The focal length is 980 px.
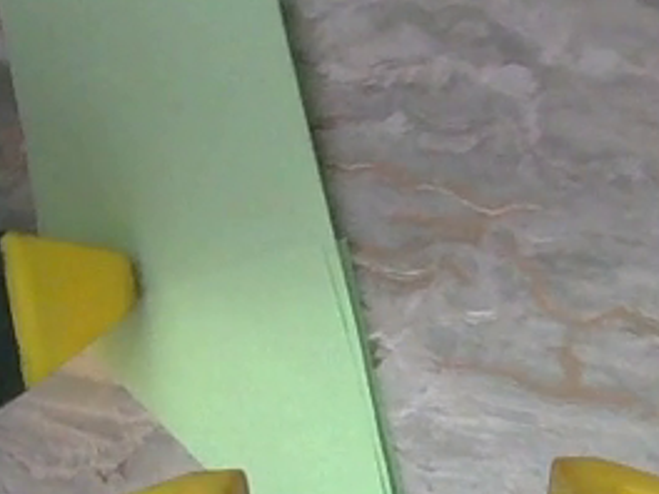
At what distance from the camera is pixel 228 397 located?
0.241m

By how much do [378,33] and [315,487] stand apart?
0.103 metres

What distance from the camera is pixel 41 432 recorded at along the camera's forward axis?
0.926 ft

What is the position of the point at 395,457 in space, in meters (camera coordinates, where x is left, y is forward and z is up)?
(-0.015, 0.218, -0.046)

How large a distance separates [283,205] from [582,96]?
74 millimetres

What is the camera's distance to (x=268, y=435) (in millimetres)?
235

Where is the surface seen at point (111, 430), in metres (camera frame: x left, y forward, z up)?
(0.057, 0.267, -0.048)

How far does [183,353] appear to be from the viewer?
24.8 cm

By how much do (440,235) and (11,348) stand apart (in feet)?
0.321

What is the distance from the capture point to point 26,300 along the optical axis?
22.3 centimetres

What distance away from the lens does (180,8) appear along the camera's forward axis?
0.238 metres

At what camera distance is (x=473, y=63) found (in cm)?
20.0

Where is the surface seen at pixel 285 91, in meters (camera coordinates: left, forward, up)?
(0.010, 0.222, 0.036)

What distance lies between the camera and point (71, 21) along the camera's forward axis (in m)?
0.260

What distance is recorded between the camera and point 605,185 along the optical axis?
0.187 metres

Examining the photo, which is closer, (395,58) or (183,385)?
(395,58)

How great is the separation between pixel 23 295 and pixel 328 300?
6.8 cm

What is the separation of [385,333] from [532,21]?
0.246 ft

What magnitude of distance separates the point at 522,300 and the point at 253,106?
7.8 centimetres

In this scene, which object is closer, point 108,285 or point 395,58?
point 395,58
